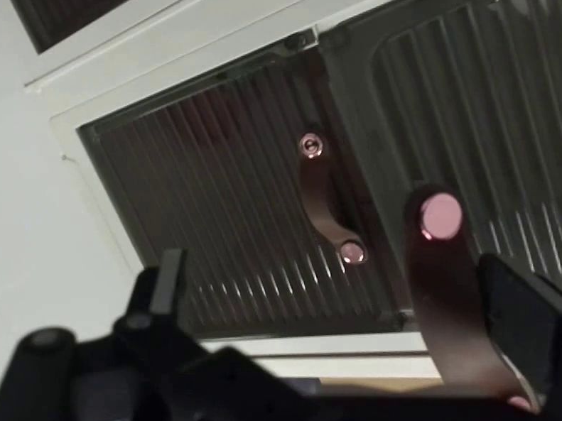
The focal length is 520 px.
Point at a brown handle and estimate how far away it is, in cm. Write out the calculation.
Position in the image: (338, 234)
Edges: (300, 137), (349, 263)
Span in the image = √((349 − 300)² + (263 − 137)²) = 135 px
True span ≈ 8.7 cm
Distance = focal length × true span / span in the image = 520 × 8.7 / 135 = 33.5 cm
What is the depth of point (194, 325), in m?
0.45
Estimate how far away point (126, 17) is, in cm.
33.2
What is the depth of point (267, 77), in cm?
31.6
